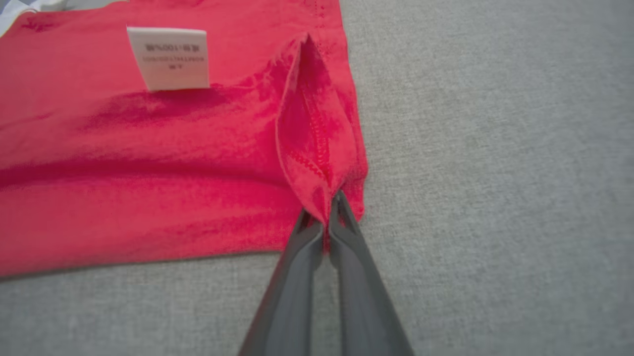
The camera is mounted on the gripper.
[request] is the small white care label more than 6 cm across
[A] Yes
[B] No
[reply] B
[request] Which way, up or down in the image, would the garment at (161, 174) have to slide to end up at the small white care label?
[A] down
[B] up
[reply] B
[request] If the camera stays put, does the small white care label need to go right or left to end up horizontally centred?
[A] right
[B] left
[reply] A
